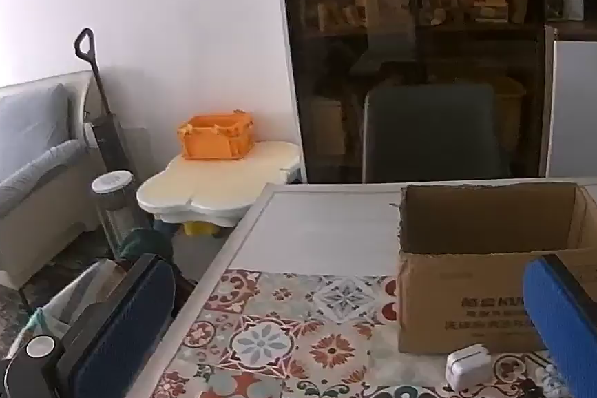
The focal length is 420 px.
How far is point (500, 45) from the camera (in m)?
1.351
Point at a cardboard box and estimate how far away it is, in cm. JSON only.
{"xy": [469, 242], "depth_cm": 52.8}
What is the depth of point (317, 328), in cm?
50.2
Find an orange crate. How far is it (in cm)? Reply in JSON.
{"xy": [209, 137], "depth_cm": 167.2}
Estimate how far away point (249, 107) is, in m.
1.840
